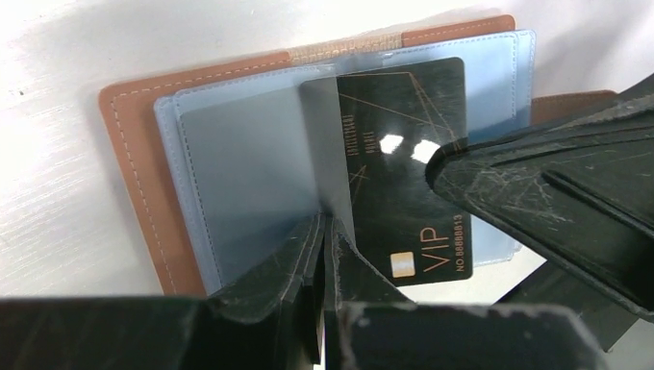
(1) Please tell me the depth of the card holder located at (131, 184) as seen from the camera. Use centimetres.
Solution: About 12.5 cm.
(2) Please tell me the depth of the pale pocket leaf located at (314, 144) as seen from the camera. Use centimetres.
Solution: About 14.2 cm.
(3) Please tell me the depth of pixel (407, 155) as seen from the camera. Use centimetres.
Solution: About 14.7 cm.
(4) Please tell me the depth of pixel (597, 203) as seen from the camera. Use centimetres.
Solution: About 12.9 cm.
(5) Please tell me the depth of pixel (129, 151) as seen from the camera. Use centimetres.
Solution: About 12.3 cm.
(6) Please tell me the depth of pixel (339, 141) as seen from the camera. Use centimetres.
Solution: About 14.3 cm.
